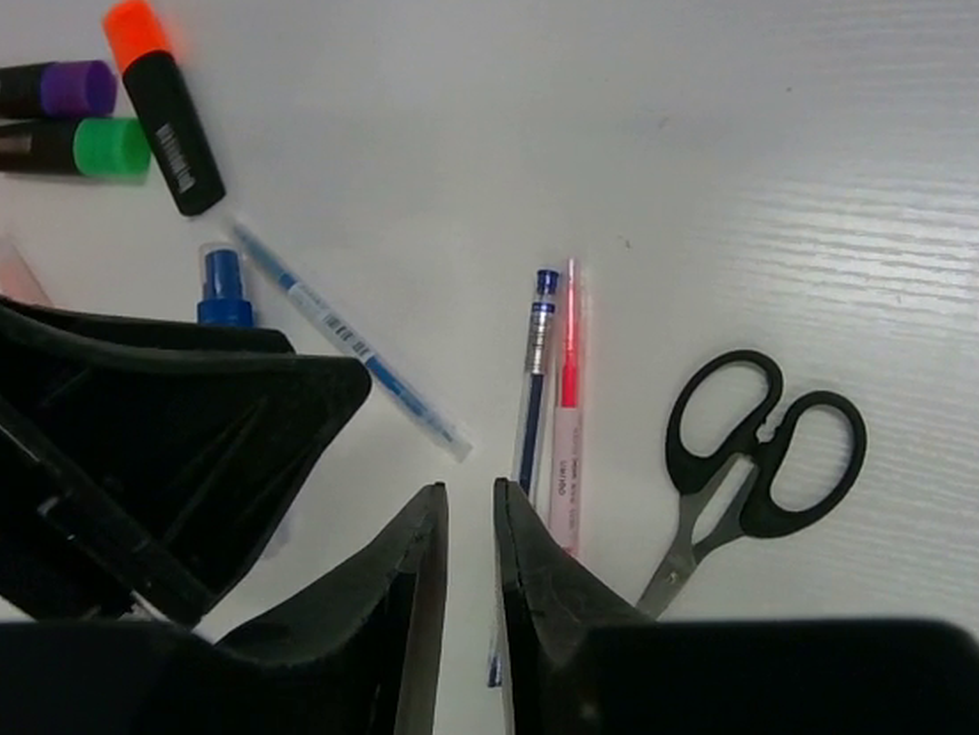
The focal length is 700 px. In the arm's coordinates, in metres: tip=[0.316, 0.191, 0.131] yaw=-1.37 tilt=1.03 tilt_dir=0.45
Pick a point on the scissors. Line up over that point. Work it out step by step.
Scissors: pixel (752, 515)
Spot straight below the gripper: (593, 488)
Error right in the picture ~ 0.052 m
Error up in the picture ~ -0.009 m
Picture right, in the arm's axes = (cos(yaw), sin(yaw)) = (cos(-1.37), sin(-1.37)) = (0.199, -0.980)
Picture up, in the arm's axes = (-sin(yaw), cos(yaw)) = (0.980, 0.199)
Move = error right * picture right + error up * picture up = 0.052 * (0.199, -0.980) + (-0.009) * (0.980, 0.199) = (0.002, -0.053) m
Target = tip + move = (0.316, 0.191) + (0.002, -0.053) = (0.318, 0.138) m
Distance to move = sqrt(0.002**2 + (-0.053)**2) = 0.053 m
Lined up before the move (within 0.02 m)? 0.053 >= 0.02, so no
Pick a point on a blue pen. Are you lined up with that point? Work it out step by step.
Blue pen: pixel (307, 302)
Spot straight below the gripper: (593, 488)
Error right in the picture ~ -0.116 m
Error up in the picture ~ 0.077 m
Picture right, in the arm's axes = (cos(yaw), sin(yaw)) = (cos(-1.37), sin(-1.37)) = (0.199, -0.980)
Picture up, in the arm's axes = (-sin(yaw), cos(yaw)) = (0.980, 0.199)
Move = error right * picture right + error up * picture up = -0.116 * (0.199, -0.980) + 0.077 * (0.980, 0.199) = (0.052, 0.129) m
Target = tip + move = (0.316, 0.191) + (0.052, 0.129) = (0.368, 0.320) m
Distance to move = sqrt(0.052**2 + 0.129**2) = 0.139 m
Lined up (within 0.02 m)? 0.139 >= 0.02, so no
